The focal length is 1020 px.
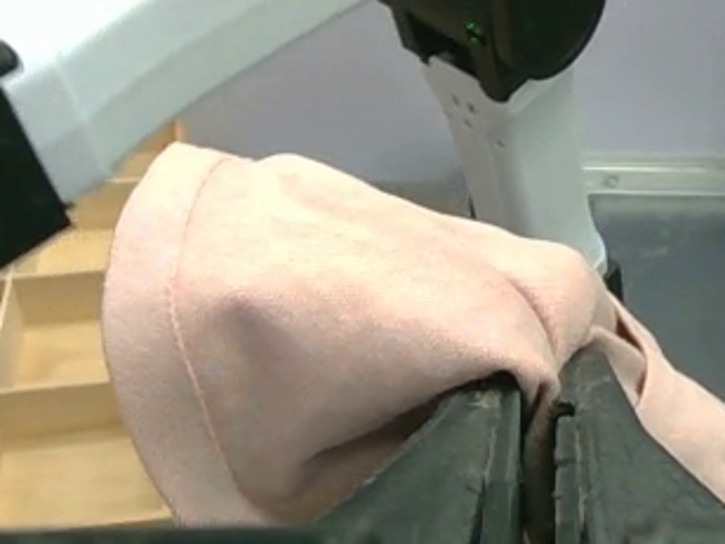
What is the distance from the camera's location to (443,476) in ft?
0.296

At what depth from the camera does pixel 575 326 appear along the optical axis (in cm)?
13.0

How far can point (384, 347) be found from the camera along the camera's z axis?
0.395 feet

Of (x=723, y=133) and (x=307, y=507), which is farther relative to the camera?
(x=723, y=133)

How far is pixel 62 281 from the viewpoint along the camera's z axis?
0.768 metres

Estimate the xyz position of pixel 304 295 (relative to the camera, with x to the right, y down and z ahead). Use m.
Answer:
(-0.006, 0.003, 0.124)

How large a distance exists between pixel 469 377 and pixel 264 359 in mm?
25

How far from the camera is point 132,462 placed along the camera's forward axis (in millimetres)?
696

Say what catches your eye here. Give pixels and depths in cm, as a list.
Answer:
- cloth (304, 297): 12.4 cm

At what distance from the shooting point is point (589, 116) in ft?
3.048

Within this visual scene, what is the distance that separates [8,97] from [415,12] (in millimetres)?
207

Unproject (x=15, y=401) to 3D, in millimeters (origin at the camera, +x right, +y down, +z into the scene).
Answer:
(-213, 80, 691)

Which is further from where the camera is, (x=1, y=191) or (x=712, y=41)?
(x=712, y=41)

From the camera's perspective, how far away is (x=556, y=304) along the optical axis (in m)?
0.127

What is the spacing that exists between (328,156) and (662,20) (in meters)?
0.331

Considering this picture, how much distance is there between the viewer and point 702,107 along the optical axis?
0.923m

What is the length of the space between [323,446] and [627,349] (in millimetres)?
47
